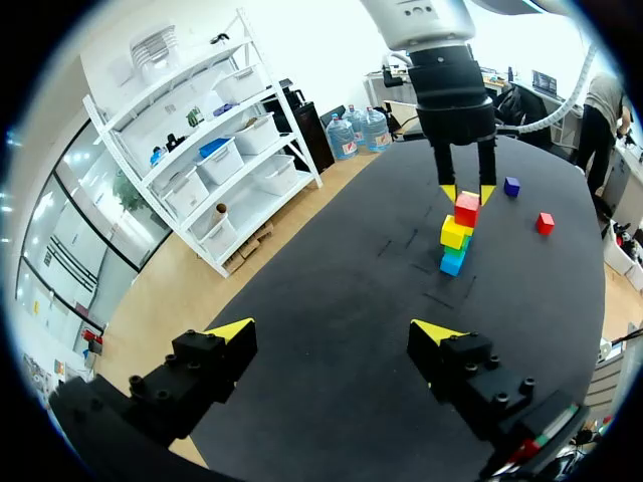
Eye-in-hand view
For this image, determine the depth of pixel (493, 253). Approx. 28cm.
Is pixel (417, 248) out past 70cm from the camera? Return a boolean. False
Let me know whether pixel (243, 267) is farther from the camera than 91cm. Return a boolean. True
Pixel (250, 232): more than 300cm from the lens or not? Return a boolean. False
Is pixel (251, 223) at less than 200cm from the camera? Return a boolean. True
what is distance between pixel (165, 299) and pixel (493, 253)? Approx. 230cm.
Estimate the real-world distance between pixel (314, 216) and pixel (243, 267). Approx. 119cm.
